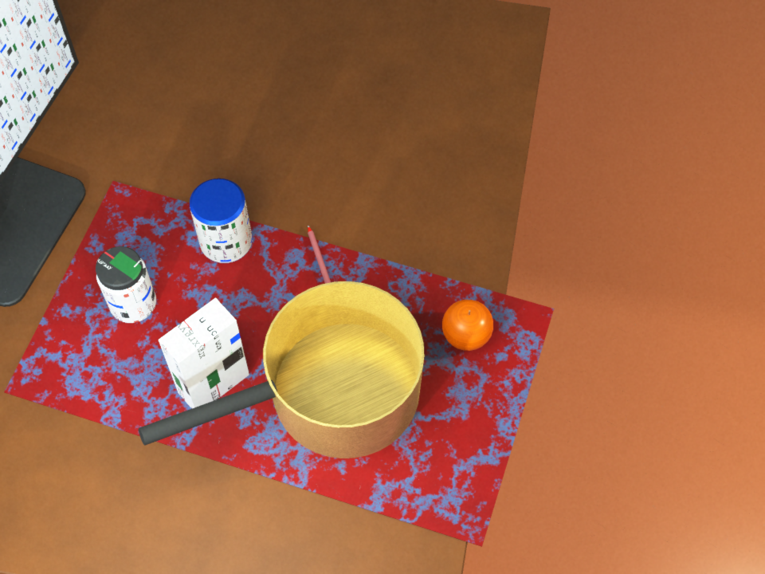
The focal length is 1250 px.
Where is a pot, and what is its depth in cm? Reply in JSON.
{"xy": [331, 373], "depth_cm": 166.5}
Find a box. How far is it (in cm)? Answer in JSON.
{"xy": [205, 355], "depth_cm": 153.2}
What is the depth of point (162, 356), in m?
1.681
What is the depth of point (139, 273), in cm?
162.2
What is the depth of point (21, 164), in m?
1.816
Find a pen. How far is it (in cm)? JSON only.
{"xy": [319, 256], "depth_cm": 174.3}
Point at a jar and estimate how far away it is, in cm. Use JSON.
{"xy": [125, 284], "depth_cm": 161.2}
